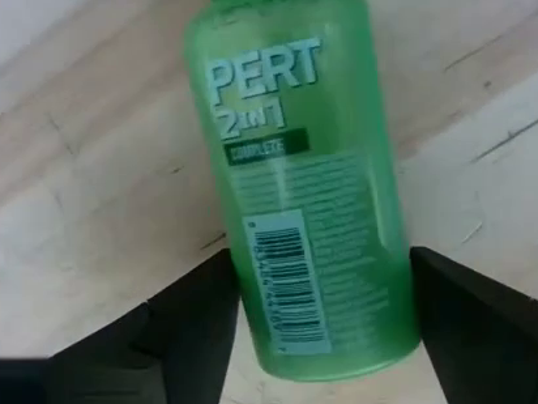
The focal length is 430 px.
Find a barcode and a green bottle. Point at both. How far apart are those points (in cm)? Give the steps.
Barcode: at (284, 266), depth: about 8.0 cm
Green bottle: at (281, 52), depth: about 7.1 cm
Gap in the image plane: about 3.7 cm
Depth gap = 8.0 - 7.1 = 0.9 cm
Distance = sqrt(gap in the image plane^2 + depth gap^2) = sqrt(3.7^2 + 0.9^2) = 3.8 cm
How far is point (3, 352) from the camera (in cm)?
10.8
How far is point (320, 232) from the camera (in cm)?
7.7
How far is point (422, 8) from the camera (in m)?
0.095
